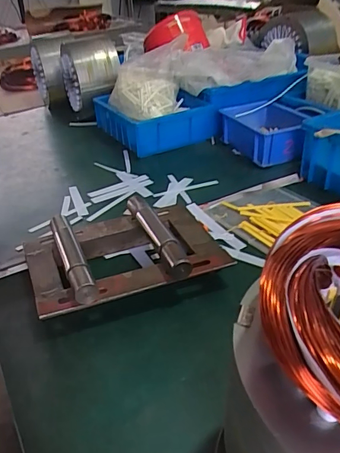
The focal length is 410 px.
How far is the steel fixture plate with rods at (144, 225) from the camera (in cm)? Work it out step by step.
Endpoints: (37, 316), (234, 260)
True size ≈ 21.9 cm
Apparent size = √((234 - 37)² + (316 - 260)²) = 205 px
Distance from the camera = focal length × true size / apparent size = 410 × 21.9 / 205 = 43.8 cm
